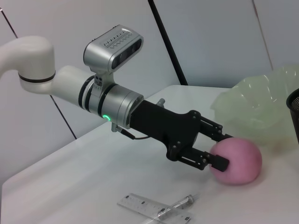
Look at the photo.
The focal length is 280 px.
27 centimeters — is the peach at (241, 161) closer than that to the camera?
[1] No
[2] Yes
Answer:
1
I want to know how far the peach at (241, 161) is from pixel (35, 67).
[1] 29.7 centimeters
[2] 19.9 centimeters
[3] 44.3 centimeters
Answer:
1
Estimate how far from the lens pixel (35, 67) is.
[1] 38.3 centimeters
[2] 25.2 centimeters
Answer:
1
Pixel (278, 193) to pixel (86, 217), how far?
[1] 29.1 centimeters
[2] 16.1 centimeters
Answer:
1
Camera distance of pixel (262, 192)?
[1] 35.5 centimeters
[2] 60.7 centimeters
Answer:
1
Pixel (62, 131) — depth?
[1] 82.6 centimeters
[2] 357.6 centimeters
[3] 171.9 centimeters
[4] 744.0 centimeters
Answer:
1
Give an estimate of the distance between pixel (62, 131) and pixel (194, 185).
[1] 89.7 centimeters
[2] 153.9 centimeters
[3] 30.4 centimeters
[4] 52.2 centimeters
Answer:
4
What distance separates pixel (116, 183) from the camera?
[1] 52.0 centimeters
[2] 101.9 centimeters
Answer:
1
